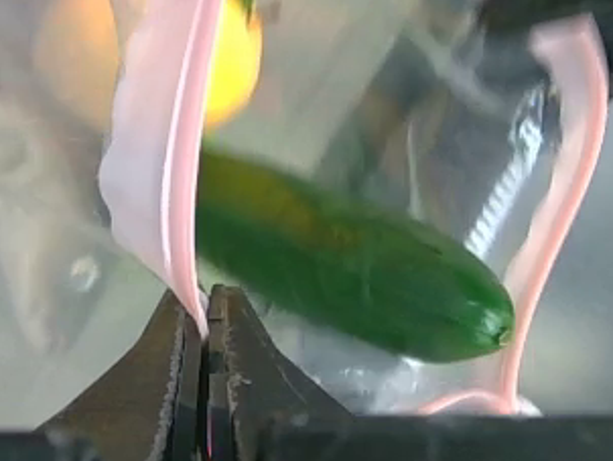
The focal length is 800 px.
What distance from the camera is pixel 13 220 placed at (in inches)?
17.76

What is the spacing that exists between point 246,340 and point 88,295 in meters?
0.395

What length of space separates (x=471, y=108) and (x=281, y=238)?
435mm

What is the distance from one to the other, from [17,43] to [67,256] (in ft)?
0.424

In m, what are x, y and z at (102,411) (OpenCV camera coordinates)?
(-0.021, 0.019, 0.082)

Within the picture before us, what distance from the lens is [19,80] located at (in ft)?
1.460

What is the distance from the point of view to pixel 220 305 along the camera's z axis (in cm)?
12.4

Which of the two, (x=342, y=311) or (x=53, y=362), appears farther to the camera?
(x=53, y=362)

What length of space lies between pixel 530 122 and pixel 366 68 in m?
0.180

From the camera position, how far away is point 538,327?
69.2 cm

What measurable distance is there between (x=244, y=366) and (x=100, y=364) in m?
0.415

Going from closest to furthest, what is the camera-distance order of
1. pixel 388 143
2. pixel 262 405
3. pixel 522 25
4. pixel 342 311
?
pixel 262 405
pixel 522 25
pixel 342 311
pixel 388 143

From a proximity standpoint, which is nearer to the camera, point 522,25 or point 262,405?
point 262,405

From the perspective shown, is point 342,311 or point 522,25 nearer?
point 522,25

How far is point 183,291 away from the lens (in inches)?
5.08

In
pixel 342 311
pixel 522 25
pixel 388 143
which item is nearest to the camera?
pixel 522 25

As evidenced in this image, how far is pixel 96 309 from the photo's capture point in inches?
19.07

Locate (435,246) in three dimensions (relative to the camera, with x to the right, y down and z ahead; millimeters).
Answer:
(34, 4, 218)

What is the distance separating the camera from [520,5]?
0.622 ft

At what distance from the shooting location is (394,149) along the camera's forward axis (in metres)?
0.586

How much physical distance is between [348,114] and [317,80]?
0.128 feet

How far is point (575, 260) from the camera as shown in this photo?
2.323ft

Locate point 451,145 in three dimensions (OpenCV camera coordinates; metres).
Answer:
(0.110, -0.066, 0.624)
